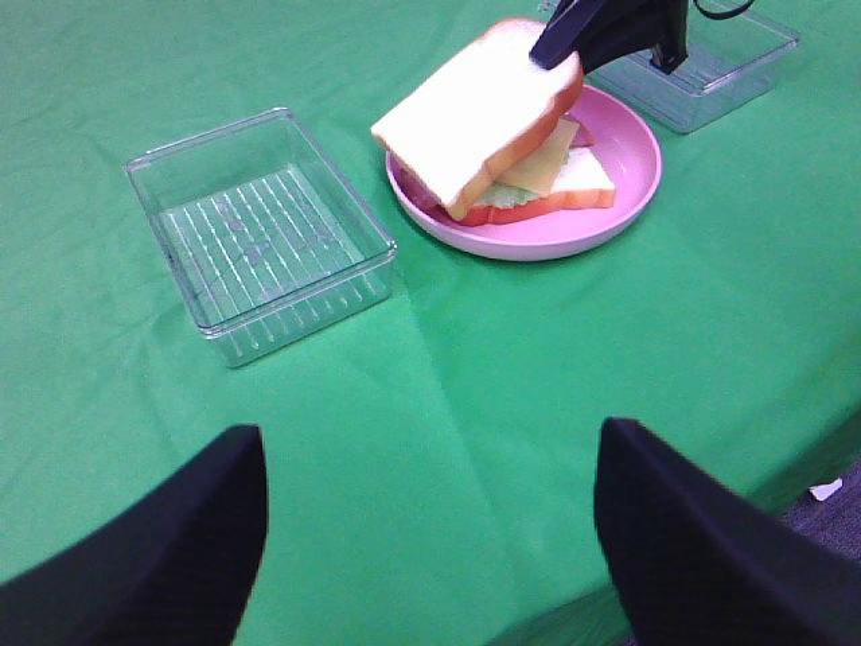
1. How wide is the bread slice at (489, 106) where the fingers would close on it?
Options: 2.7 cm | 5.4 cm | 1.4 cm | 10.8 cm
10.8 cm
2. Which object lies further away from the lens, the bread slice at (489, 106) or the plate?
Options: the plate | the bread slice
the plate
